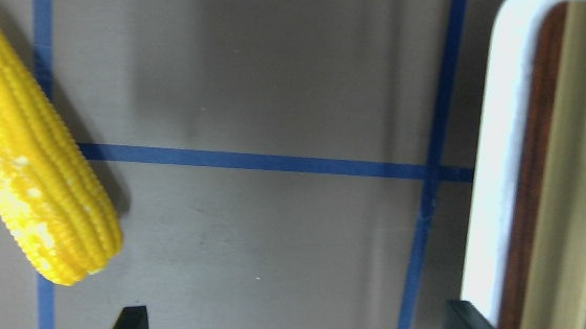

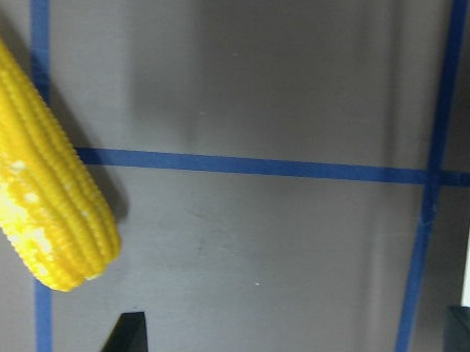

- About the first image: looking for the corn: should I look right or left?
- left
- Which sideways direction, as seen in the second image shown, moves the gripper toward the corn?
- left
